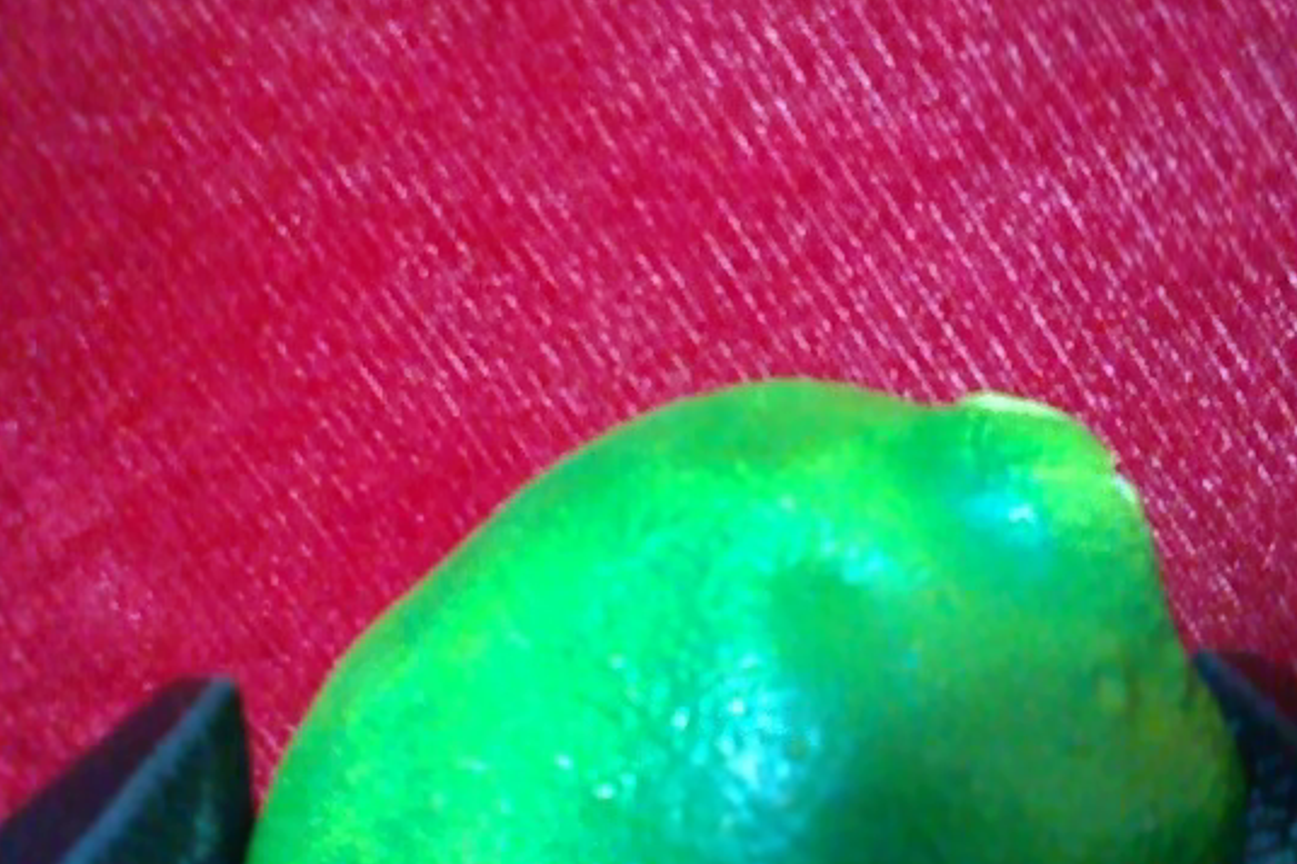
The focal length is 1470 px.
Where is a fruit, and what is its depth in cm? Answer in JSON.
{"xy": [753, 690], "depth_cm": 8.0}
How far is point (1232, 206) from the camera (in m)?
0.13
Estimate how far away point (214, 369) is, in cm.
14.6
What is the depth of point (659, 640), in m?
0.08
